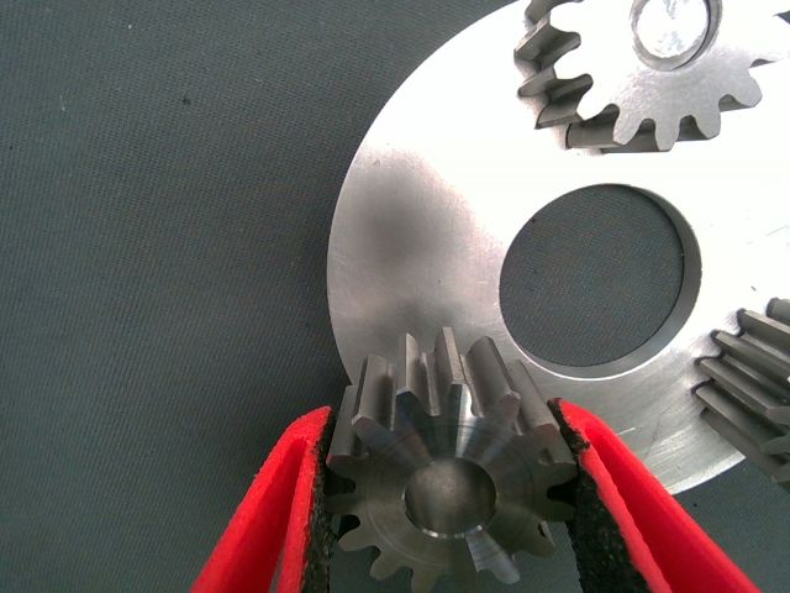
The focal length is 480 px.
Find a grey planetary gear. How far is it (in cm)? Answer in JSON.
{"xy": [451, 450], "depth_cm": 7.7}
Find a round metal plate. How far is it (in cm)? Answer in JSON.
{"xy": [453, 167], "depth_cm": 10.6}
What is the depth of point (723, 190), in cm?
10.6
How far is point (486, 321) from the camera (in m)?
0.117
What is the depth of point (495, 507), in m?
0.080
